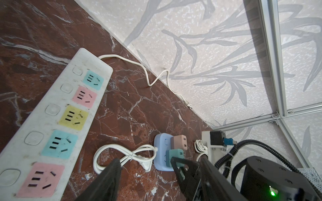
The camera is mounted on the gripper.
Operator: distance gripper fingertips→the white power strip located at (39, 125)? In inches, please. Number only.
Robot: 7.3
